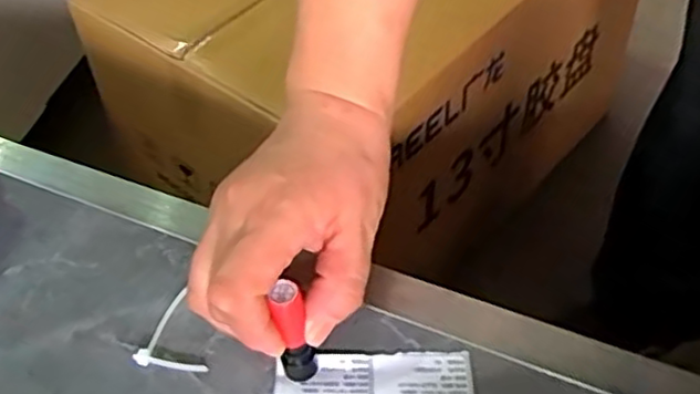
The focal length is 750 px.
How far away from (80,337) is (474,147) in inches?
18.94

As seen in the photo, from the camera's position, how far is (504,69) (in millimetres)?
714

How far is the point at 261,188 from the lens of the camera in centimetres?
31.3

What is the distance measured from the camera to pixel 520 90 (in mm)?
771

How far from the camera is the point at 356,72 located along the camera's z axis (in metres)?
0.349

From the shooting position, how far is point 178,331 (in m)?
0.362

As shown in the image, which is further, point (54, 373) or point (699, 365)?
point (699, 365)

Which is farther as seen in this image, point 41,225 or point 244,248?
point 41,225

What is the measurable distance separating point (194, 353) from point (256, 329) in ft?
0.214

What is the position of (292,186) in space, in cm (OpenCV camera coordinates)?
(-2.4, -0.5, 31.3)

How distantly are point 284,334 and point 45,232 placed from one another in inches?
6.51

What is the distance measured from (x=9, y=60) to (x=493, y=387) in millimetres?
764

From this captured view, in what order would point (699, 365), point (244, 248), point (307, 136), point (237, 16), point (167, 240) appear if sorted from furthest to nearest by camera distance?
point (699, 365) → point (237, 16) → point (167, 240) → point (307, 136) → point (244, 248)

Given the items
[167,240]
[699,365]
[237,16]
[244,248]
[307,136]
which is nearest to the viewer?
[244,248]

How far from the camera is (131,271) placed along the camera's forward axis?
1.260 feet

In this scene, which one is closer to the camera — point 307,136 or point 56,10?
point 307,136

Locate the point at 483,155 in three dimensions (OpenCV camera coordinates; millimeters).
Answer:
(133, -43, 779)

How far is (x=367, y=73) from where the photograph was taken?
34.8 cm

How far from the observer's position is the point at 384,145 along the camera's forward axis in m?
0.347

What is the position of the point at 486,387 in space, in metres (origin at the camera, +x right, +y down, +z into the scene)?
(0.057, 0.082, 0.341)

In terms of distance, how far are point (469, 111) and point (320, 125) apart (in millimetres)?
388

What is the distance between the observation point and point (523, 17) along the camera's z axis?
691mm

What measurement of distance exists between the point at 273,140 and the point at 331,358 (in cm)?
10.2
